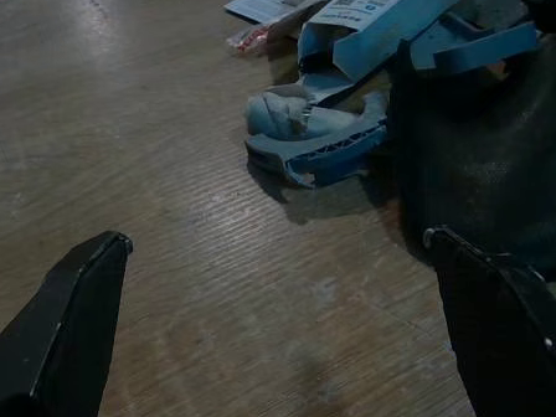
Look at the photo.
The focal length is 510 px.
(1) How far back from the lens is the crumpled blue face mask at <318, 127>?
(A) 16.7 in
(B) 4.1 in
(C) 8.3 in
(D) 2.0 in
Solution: C
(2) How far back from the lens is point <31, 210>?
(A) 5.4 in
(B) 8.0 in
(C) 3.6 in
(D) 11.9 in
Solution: B
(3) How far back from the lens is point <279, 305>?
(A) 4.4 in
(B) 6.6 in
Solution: B
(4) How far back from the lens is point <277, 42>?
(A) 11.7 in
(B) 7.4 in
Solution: A
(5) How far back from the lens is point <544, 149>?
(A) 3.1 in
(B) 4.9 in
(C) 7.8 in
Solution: C
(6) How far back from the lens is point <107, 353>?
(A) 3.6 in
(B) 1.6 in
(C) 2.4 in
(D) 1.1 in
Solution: A
